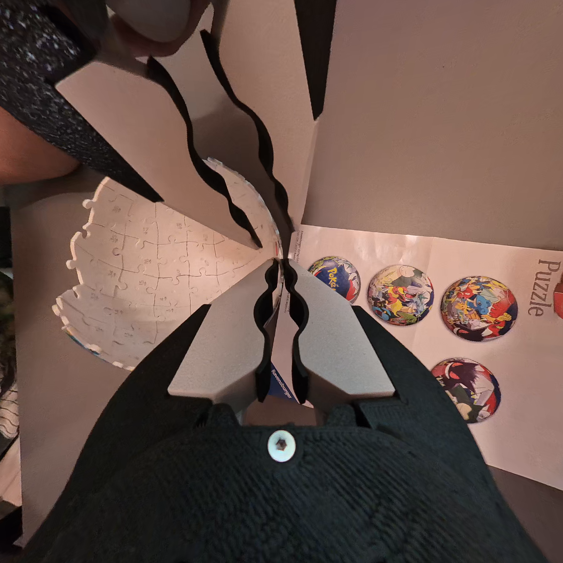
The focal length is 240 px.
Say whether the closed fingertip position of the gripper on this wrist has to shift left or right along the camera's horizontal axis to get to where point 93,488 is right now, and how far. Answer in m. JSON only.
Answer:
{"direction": "left", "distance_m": 0.037}

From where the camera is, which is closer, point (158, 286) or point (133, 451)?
point (133, 451)

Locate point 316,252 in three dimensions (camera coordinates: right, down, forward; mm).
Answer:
(29, -24, 196)

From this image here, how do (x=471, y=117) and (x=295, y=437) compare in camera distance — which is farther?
(x=471, y=117)

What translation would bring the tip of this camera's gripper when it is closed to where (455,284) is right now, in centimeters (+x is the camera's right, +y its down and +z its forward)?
(12.4, 1.7, 1.5)

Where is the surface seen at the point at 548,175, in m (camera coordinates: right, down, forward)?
(0.174, -0.069, 0.154)

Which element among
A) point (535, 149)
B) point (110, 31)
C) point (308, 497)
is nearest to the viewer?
point (308, 497)

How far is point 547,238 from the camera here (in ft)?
0.504

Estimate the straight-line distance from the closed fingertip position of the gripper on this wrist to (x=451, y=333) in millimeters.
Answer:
132

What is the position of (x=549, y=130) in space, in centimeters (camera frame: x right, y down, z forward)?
(17.5, -9.8, 15.4)

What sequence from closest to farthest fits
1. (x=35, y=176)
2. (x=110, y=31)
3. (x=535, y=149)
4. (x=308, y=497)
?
(x=308, y=497) < (x=110, y=31) < (x=535, y=149) < (x=35, y=176)

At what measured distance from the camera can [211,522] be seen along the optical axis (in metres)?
0.040

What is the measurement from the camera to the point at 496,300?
161 mm

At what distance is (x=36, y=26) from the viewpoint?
2.09 inches

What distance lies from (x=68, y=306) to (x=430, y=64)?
11.27 inches

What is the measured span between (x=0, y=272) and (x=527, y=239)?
1.961 ft

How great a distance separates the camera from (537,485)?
15.3 cm

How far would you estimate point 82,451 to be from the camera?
0.171ft

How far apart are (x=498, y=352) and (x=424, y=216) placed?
0.106 meters

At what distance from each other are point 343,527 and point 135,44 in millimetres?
148

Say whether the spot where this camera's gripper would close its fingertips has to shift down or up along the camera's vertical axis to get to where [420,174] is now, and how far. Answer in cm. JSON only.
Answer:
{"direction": "up", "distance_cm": 6.5}

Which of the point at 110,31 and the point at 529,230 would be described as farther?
the point at 529,230

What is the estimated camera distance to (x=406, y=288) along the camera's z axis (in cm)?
17.6

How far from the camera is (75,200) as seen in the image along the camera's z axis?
27.5 cm

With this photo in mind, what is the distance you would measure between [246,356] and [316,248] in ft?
0.456

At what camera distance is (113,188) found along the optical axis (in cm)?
15.0

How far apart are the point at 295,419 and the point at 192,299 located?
0.436ft
